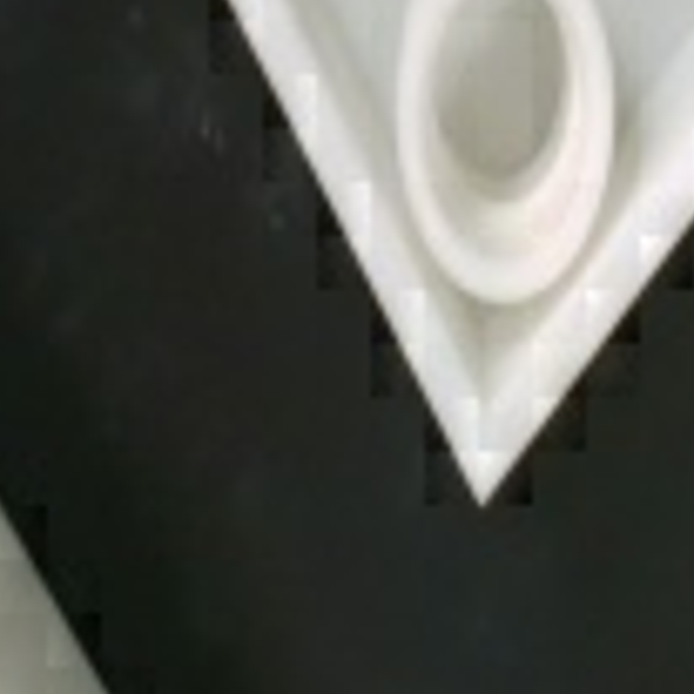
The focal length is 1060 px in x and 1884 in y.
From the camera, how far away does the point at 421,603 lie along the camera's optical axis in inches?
7.87

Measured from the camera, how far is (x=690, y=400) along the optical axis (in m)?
0.187

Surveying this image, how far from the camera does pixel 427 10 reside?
0.155 m

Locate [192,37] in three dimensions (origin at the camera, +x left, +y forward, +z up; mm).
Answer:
(26, 187, 30)

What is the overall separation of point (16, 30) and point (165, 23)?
0.97 inches

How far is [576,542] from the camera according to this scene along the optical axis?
19.4 centimetres

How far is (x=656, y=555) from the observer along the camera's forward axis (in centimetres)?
19.3

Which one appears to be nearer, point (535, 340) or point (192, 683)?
point (535, 340)

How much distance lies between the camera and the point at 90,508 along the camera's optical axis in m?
0.204

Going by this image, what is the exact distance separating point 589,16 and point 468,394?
0.119ft

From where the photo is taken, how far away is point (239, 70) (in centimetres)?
18.7

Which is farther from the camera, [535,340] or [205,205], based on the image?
[205,205]

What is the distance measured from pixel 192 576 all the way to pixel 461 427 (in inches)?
2.63

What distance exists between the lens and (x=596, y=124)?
0.155 metres

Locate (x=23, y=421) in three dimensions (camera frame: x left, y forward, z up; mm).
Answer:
(58, 202, -7)

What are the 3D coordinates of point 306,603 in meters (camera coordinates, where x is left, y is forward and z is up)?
(0.007, 0.203, -0.027)

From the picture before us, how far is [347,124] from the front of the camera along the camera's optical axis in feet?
0.516

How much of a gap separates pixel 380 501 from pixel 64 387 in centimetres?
5.8

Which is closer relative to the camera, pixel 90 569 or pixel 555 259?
pixel 555 259

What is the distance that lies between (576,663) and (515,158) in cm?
5.7

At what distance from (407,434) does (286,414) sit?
2.2 cm
